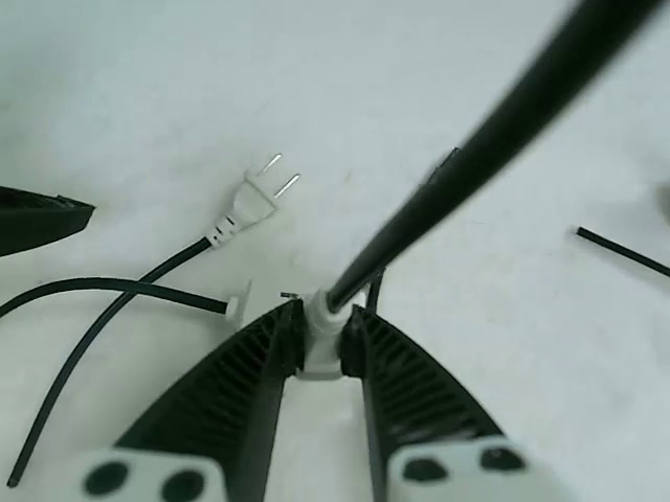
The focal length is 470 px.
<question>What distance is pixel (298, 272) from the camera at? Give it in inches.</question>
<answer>8.4</answer>
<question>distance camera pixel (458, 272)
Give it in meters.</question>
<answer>0.214</answer>
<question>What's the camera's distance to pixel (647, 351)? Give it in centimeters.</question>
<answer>20.0</answer>
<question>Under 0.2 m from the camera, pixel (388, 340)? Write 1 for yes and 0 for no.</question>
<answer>1</answer>
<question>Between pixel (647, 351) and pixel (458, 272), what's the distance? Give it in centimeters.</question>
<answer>8.4</answer>
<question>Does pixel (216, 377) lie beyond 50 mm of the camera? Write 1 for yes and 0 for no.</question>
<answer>1</answer>
